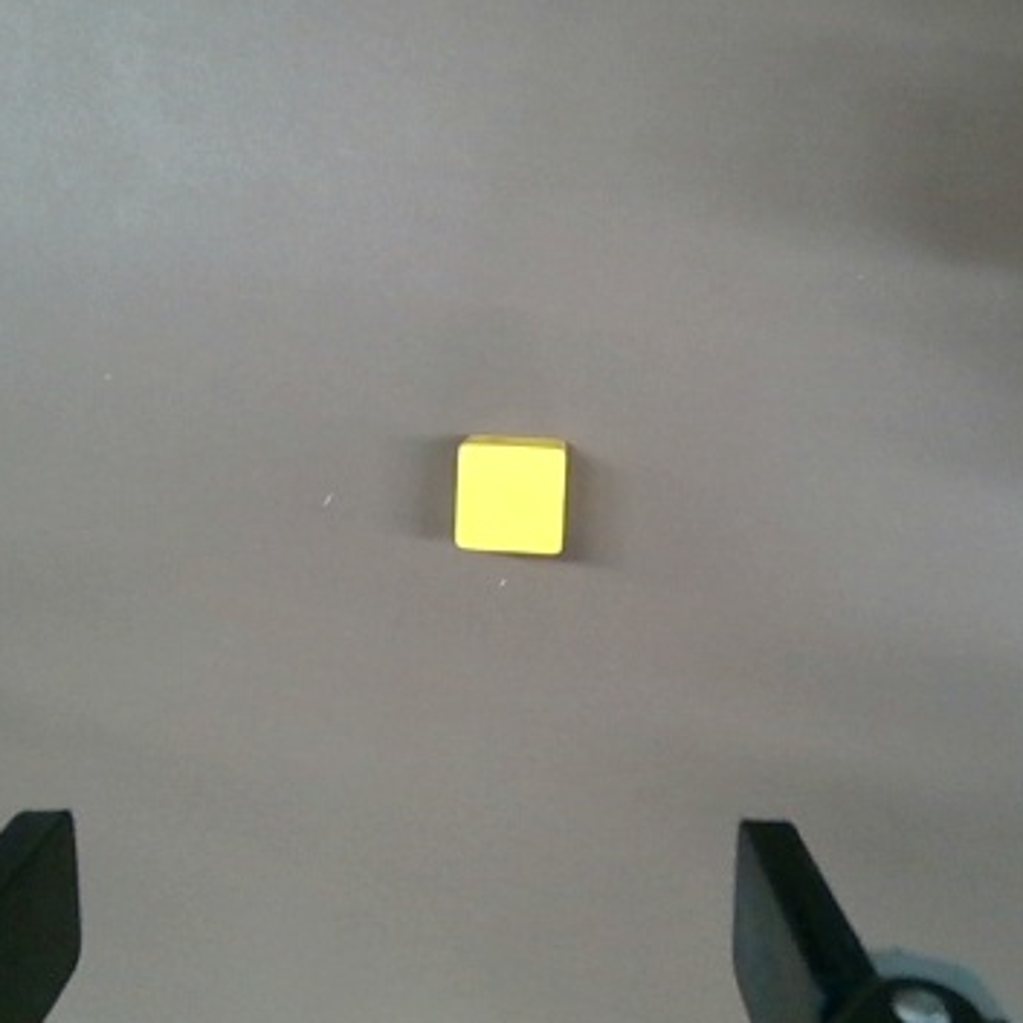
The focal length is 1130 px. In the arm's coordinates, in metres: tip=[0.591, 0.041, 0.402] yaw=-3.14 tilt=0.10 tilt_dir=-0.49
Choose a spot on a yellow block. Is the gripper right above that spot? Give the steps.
Yellow block: pixel (514, 479)
Spot straight below the gripper: (530, 514)
Error right in the picture ~ -0.008 m
Error up in the picture ~ 0.016 m
Picture right, in the arm's axes = (cos(yaw), sin(yaw)) = (cos(-3.14), sin(-3.14)) = (-1.000, -0.002)
Picture up, in the arm's axes = (-sin(yaw), cos(yaw)) = (0.002, -1.000)
Move = error right * picture right + error up * picture up = -0.008 * (-1.000, -0.002) + 0.016 * (0.002, -1.000) = (0.008, -0.016) m
New position = tip + move = (0.591, 0.041) + (0.008, -0.016) = (0.599, 0.025) m
Length of the move = sqrt(0.008**2 + (-0.016)**2) = 0.018 m
Lined up (within 0.02 m)? 0.018 < 0.02, so yes
